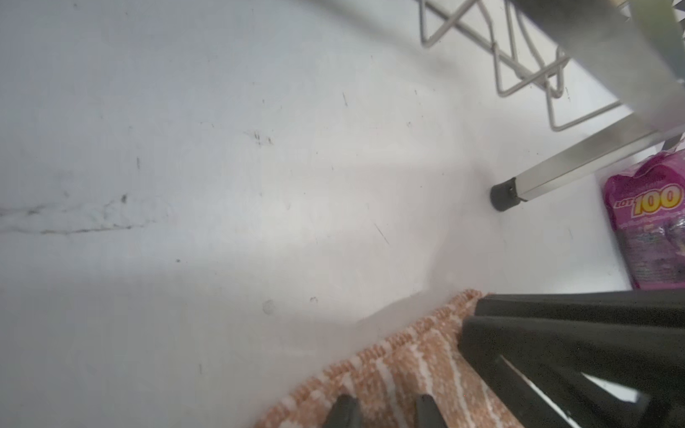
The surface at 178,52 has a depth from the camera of 103 mm.
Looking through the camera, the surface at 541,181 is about 152 mm away.
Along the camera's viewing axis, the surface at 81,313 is 74 mm out.
